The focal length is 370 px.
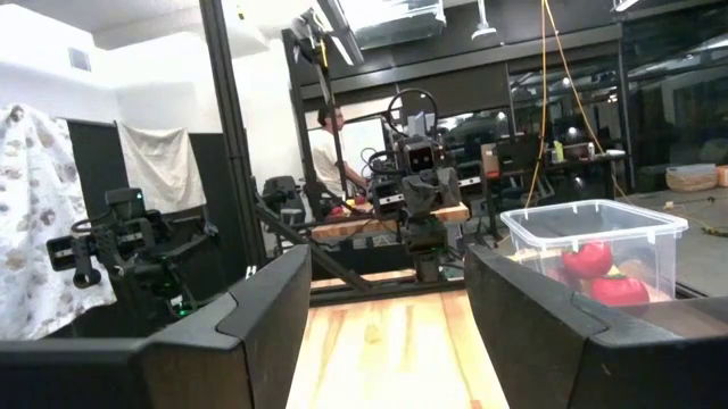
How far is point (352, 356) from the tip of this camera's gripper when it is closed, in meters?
0.500

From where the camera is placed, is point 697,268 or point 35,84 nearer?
point 697,268

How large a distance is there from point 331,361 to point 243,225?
37.5cm

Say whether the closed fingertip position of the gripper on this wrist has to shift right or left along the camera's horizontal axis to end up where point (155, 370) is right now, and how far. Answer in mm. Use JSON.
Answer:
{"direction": "left", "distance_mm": 30}

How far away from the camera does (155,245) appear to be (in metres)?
0.856

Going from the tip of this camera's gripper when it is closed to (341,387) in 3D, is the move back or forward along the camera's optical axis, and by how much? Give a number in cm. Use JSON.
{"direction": "forward", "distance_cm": 37.5}

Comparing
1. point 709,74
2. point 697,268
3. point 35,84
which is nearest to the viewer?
point 697,268

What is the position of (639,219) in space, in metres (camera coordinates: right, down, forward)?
(0.411, 0.026, 0.541)

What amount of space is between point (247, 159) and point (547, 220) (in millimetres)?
619

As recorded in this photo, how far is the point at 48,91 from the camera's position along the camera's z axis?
332.7 centimetres

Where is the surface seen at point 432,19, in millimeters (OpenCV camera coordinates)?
(685, -1758, 3546)

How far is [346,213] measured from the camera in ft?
7.202

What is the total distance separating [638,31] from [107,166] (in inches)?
213.90

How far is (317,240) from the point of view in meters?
1.978

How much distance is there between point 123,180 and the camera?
353.8cm

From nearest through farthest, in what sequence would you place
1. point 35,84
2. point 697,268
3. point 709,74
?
1. point 697,268
2. point 35,84
3. point 709,74

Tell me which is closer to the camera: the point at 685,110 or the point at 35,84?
the point at 35,84

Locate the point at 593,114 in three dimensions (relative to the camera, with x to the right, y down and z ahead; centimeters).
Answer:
(243.2, -92.5, 385.2)

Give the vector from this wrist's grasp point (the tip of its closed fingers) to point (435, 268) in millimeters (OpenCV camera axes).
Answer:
(142, 120, 662)

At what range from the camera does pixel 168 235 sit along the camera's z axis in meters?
0.896

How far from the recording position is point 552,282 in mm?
80

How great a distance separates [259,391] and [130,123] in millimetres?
4789

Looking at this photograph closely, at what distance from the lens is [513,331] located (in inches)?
3.21

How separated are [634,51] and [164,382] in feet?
16.476

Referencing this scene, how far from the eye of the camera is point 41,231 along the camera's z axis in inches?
95.20

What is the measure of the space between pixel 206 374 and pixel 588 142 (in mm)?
4478
